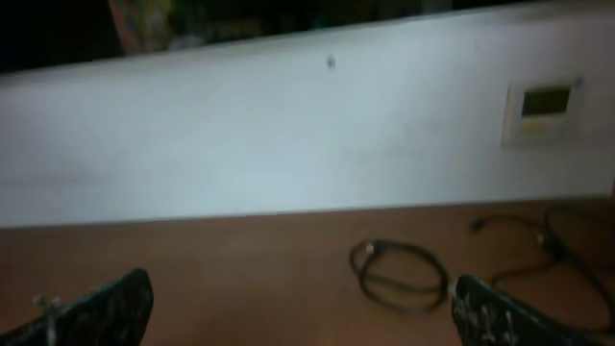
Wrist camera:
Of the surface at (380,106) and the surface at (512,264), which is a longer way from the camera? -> The surface at (380,106).
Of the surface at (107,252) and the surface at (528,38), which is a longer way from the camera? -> The surface at (107,252).
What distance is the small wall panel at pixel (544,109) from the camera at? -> Approx. 61.3cm.
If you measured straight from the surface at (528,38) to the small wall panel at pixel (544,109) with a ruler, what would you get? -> Approx. 14.2cm.
